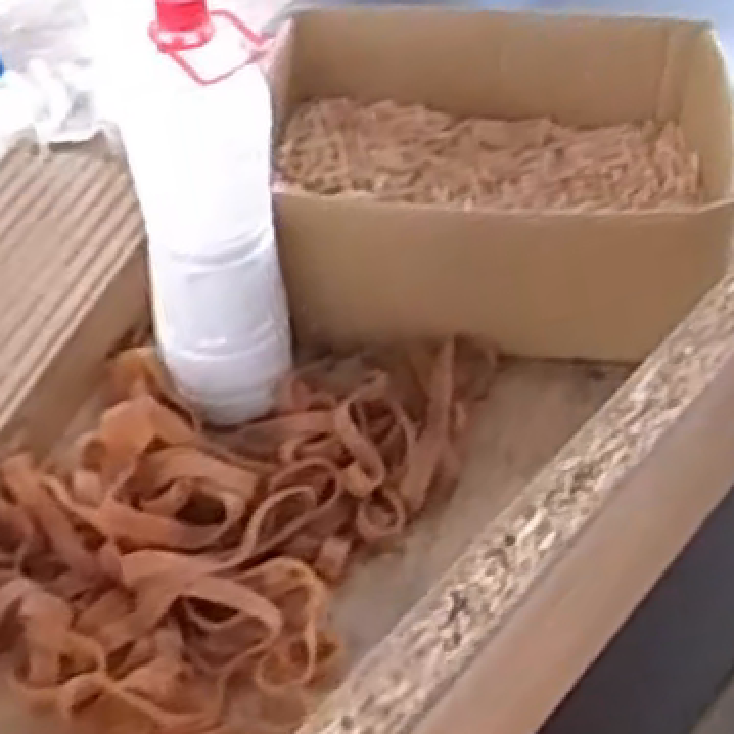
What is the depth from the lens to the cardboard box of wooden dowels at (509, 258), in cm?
101.7
